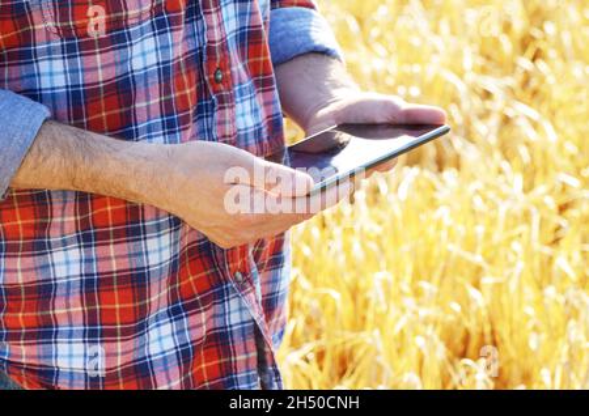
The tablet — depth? Around 1.31 meters.
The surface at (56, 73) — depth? Around 1.23 meters.
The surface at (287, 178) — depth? Around 1.21 meters.
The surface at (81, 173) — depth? Around 1.21 meters.
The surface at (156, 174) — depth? Around 1.21 meters.
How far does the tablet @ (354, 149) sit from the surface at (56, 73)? Around 0.25 meters.
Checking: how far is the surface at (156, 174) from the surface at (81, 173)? Around 0.05 meters.
